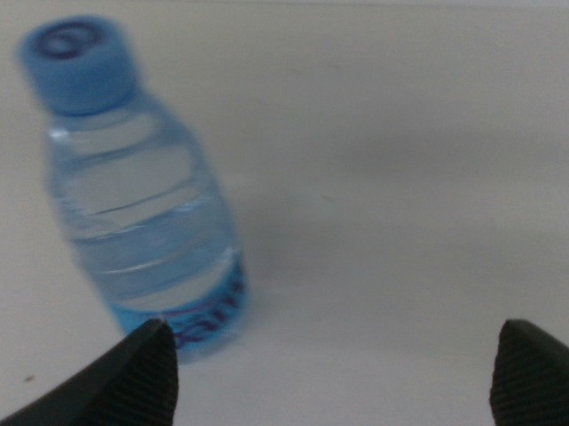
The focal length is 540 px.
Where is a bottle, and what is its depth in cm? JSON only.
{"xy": [134, 189], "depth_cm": 17.6}
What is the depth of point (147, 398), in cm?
10.2
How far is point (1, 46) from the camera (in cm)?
44.6
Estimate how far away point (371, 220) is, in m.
0.328
